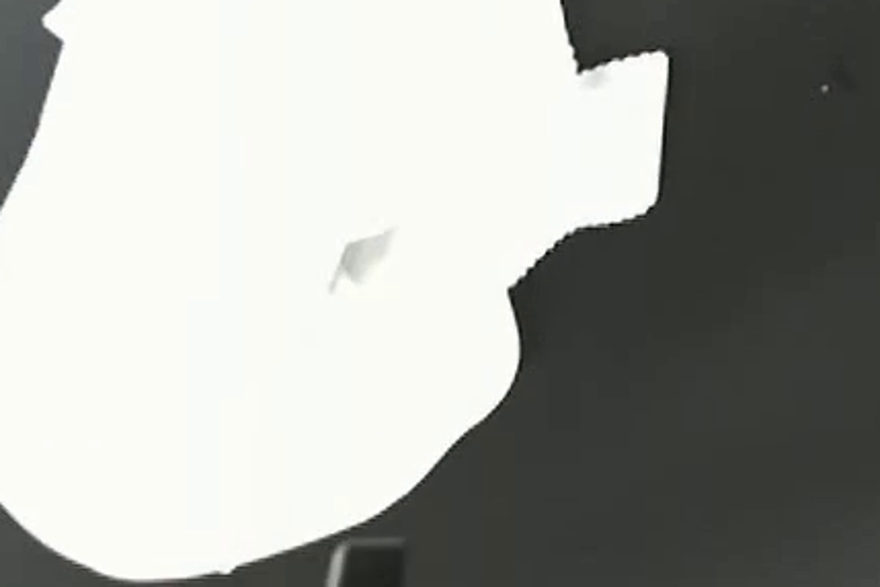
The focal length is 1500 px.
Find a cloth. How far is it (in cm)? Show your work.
Location: (255, 245)
Edge pixels: (56, 61), (498, 402)
Apparent span = √((498 − 56)² + (402 − 61)²) = 558 px
Actual span ≈ 13.3 cm
Distance from the camera = focal length × actual span ÷ apparent span = 1500 × 13.3 ÷ 558 = 35.8 cm
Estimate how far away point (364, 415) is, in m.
0.379
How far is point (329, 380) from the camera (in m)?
0.372
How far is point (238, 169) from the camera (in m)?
0.346
